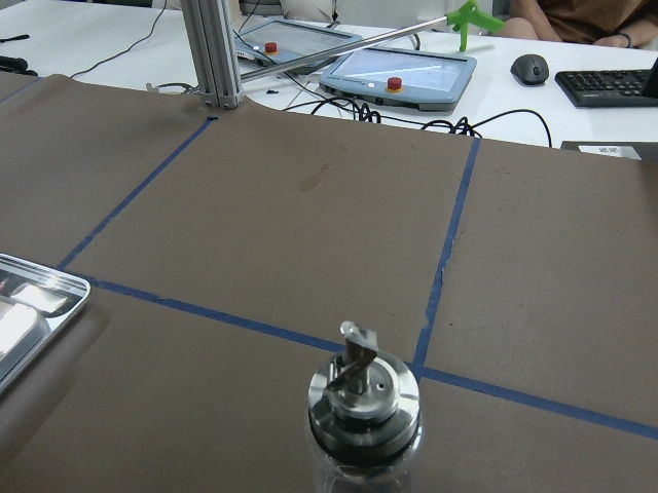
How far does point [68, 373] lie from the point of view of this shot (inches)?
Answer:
around 16.6 in
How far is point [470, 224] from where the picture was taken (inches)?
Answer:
around 21.6 in
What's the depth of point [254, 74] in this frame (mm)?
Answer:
around 1021 mm
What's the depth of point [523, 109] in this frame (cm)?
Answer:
around 93.2 cm
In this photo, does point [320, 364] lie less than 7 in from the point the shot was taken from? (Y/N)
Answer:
N
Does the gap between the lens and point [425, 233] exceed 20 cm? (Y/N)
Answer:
Y
